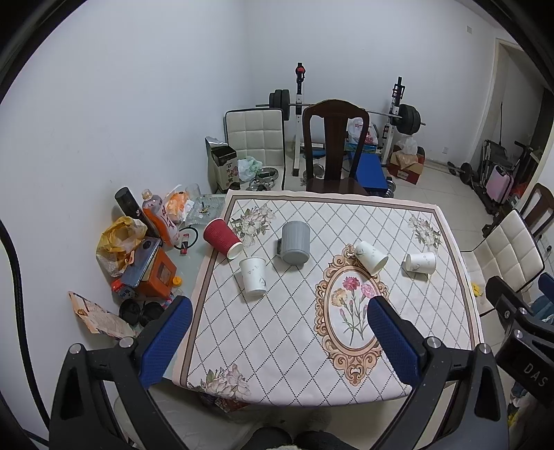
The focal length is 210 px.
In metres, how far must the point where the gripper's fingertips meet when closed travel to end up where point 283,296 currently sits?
0.447

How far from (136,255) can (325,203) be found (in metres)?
0.666

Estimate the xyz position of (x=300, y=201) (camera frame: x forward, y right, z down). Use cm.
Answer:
(78.5, 8.2, -12.2)

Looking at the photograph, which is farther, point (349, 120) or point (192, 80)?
point (349, 120)

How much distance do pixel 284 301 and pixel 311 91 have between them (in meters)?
2.157

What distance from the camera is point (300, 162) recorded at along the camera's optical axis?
226.8cm

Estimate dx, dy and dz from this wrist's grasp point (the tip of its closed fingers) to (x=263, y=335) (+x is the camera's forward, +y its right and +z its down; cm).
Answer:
(36.1, -3.7, 21.7)

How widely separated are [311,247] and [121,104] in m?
0.782

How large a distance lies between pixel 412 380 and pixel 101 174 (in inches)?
28.57

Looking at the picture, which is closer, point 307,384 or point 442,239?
point 307,384

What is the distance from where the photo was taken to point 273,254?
644mm

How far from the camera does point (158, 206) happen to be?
55.9cm

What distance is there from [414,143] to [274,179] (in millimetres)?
1645

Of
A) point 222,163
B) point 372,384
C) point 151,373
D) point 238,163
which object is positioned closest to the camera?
point 151,373

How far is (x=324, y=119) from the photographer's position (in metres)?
1.134

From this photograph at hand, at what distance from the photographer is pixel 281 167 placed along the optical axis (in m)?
1.465

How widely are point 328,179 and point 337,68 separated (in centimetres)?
135.7

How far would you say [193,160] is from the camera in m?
0.993

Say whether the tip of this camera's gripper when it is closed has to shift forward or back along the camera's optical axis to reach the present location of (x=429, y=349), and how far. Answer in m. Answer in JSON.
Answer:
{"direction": "back", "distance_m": 0.067}

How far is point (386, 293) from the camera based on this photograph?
0.538 m

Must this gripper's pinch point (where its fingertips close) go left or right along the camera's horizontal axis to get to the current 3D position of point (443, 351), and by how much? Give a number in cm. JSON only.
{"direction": "right", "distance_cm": 7.1}

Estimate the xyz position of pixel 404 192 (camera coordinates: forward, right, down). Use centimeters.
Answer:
(190.5, 131.6, -43.4)

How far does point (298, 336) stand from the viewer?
0.485 metres

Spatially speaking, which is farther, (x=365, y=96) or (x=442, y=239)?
(x=365, y=96)

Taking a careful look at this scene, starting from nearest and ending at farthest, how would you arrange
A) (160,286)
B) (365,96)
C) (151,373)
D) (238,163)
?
(151,373) < (160,286) < (238,163) < (365,96)

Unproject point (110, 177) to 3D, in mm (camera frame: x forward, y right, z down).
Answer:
(479, -510, -174)

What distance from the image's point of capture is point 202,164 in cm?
111.4
